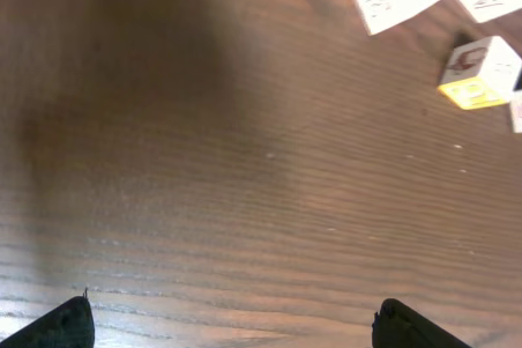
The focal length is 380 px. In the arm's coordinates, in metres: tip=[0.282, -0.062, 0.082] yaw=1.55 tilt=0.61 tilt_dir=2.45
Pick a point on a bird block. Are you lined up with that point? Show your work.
Bird block: pixel (484, 63)
Going straight down, the gripper lands at: (156, 257)
Gap right in the image ≈ 0.186 m
Gap up in the image ≈ 0.110 m
Image right, in the arm's axes = (cos(yaw), sin(yaw)) = (cos(1.55), sin(1.55)) = (0.021, 1.000)
Image up, in the arm's axes = (-sin(yaw), cos(yaw)) = (-1.000, 0.021)
Move = gap right × image right + gap up × image up = 0.186 × (0.021, 1.000) + 0.110 × (-1.000, 0.021) = (-0.106, 0.188) m
Target = tip + move = (0.282, -0.062) + (-0.106, 0.188) = (0.176, 0.126) m
Length of the move = √((-0.106)² + 0.188²) = 0.216 m
Lined up (within 0.02 m)? 0.216 ≥ 0.02, so no
